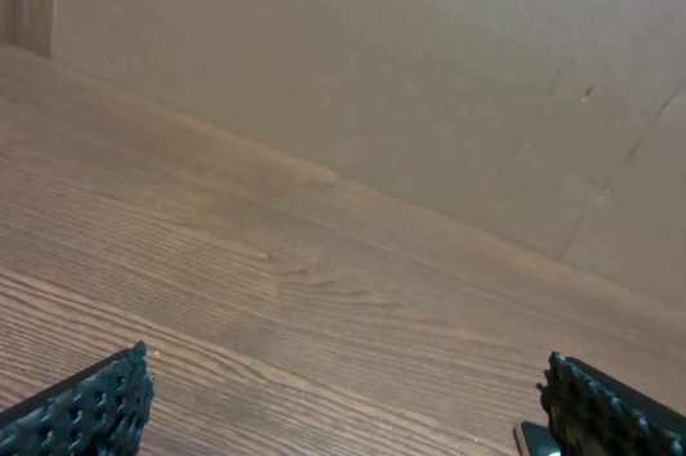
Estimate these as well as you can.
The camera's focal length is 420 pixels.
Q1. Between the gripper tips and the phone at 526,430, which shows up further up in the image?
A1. The gripper tips.

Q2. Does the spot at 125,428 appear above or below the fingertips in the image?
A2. Below.

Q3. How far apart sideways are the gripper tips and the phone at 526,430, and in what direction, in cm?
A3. Right 13.8 centimeters.

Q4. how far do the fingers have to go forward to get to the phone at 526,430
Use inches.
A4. 6.0 inches.

